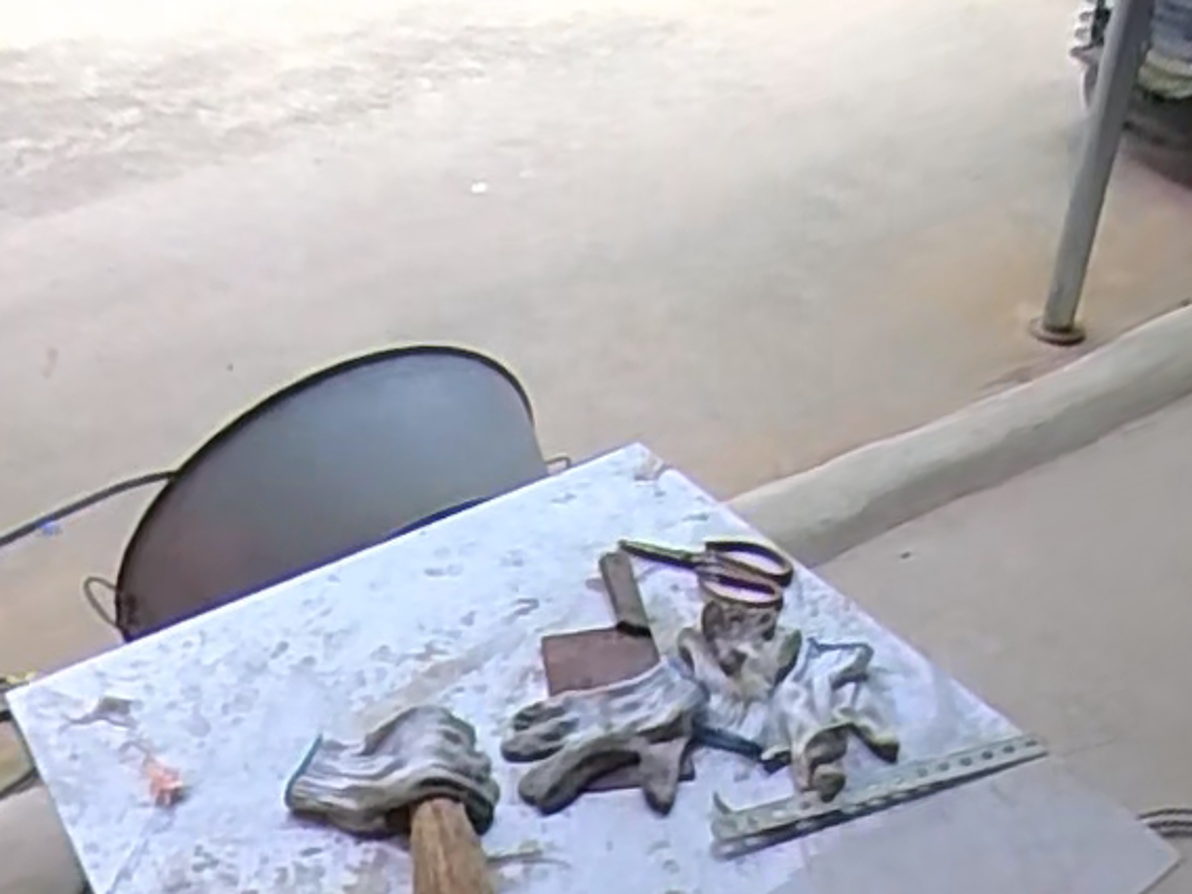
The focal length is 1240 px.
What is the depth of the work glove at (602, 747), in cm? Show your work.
Edge pixels: (502, 740), (692, 739)
True size ≈ 18.2 cm
Size in the image = √((692 - 502)² + (740 - 739)²) = 190 px
Depth = focal length × true size / size in the image = 1240 × 18.2 / 190 = 118.8 cm
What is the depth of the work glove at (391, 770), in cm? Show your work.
Edge pixels: (284, 793), (499, 787)
True size ≈ 19.6 cm
Size in the image = √((499 - 284)² + (793 - 787)²) = 215 px
Depth = focal length × true size / size in the image = 1240 × 19.6 / 215 = 113.0 cm
